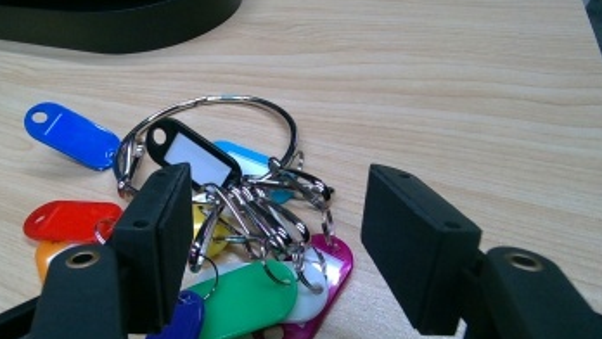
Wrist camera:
Can you estimate how far the green tag located at <249, 303> is from the blue tag located at <56, 125>? Reply in plain English.
=> Estimated: 125 millimetres.
Can I get the width of the green tag located at <249, 303>? Reply in plain English.
=> 20 millimetres, roughly.
Now determine: the blue tag located at <56, 125> or the green tag located at <249, 303>, which is farther from the camera? Reply in plain English.
=> I'd go with the blue tag.
Length of the green tag located at <249, 303>? Reply in plain English.
=> I'd guess 30 millimetres.
